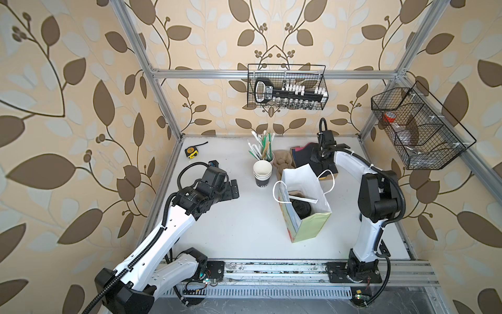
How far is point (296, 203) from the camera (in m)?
0.797
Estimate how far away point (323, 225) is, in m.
0.726
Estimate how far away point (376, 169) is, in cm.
55.2
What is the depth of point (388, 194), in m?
0.549
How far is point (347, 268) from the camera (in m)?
0.741
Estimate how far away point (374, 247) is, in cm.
60.7
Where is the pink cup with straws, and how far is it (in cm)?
(264, 151), 93.1 cm
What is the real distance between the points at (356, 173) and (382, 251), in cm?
44.9
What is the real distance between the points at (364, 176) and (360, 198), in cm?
7.3
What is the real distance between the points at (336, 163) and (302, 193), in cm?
24.9
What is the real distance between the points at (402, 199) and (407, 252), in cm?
51.9
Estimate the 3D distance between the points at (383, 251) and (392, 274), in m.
0.108
